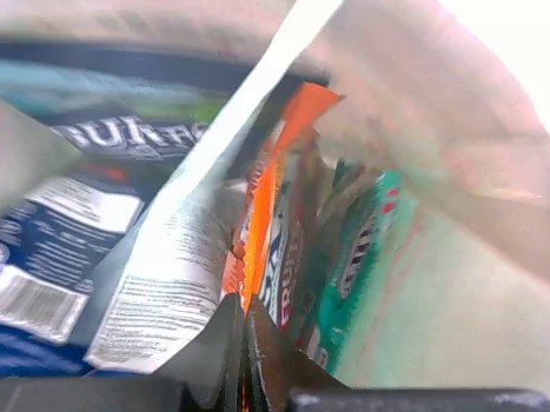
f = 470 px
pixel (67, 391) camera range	33 millimetres
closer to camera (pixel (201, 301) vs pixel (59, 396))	Pixel (59, 396)
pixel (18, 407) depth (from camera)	32 millimetres
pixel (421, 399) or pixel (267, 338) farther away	Pixel (267, 338)
